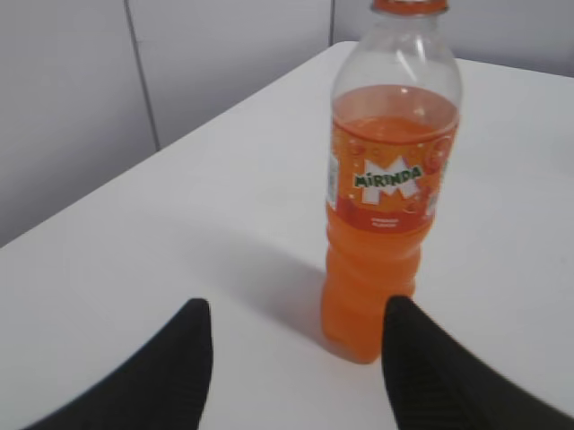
(1) Side offset from my fingertips to the bottle at (417, 130)? A rough figure will do.
Solution: Right by 56 millimetres.
(2) wrist view, how much up or down to line the jaws with the bottle at (417, 130)? A rough figure will do.
Solution: Up by 33 millimetres.
(3) How much further along its pointing direction must the tool tip go to reach the level of the bottle at (417, 130)? A rough figure will do.
Solution: Around 102 millimetres.
